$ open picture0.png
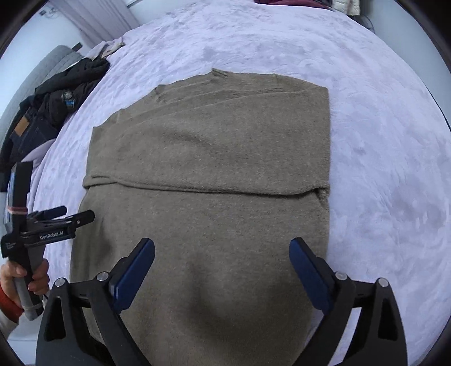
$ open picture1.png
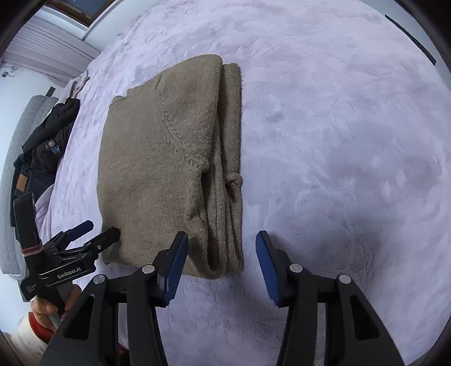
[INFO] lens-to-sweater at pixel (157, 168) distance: 163 mm
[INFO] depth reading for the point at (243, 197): 153 mm
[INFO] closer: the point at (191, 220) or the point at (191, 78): The point at (191, 220)
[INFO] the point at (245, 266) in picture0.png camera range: 151 mm
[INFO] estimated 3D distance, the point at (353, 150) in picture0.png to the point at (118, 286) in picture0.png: 238 mm
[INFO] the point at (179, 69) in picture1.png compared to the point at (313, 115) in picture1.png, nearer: The point at (313, 115) in picture1.png
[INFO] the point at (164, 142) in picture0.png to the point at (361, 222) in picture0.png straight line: 267 mm
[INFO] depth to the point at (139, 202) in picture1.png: 172 mm
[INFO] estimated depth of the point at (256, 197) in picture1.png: 147 mm
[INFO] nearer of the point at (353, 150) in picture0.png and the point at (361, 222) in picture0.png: The point at (361, 222) in picture0.png
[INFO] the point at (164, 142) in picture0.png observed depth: 237 mm
